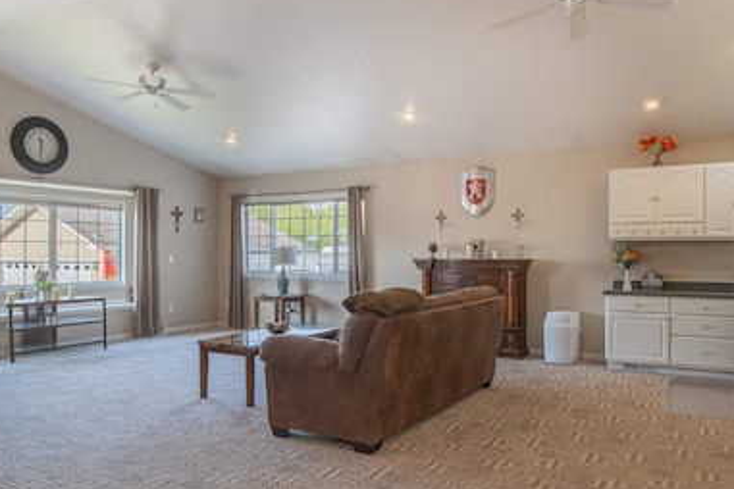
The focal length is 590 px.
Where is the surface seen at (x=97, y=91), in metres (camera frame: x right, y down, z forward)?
(-3.19, -1.82, 7.23)

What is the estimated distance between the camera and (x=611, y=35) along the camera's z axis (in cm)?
466

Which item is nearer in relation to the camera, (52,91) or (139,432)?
(139,432)

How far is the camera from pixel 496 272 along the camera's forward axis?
6.99 meters

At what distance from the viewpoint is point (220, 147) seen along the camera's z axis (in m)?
8.55

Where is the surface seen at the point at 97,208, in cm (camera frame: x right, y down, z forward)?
(-376, -50, 853)

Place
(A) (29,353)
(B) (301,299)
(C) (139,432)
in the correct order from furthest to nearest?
(B) (301,299), (A) (29,353), (C) (139,432)

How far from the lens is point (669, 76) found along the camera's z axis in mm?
5137

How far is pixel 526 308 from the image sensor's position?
7126 millimetres

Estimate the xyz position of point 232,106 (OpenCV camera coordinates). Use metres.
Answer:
(-1.57, -1.62, 7.04)

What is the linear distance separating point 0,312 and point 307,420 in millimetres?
5355

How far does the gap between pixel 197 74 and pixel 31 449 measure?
4.00 metres

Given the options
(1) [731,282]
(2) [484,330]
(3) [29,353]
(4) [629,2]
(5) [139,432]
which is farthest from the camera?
(3) [29,353]

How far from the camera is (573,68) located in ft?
17.2

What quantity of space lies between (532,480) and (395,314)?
4.03 ft

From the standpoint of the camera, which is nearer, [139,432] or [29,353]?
[139,432]

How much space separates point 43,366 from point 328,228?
4.17 metres

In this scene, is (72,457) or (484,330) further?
(484,330)

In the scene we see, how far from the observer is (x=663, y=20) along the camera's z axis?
172 inches

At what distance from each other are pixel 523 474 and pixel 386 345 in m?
1.07

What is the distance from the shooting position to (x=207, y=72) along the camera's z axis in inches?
247

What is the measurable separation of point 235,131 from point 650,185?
5093mm

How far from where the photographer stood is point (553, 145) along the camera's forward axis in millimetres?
6952
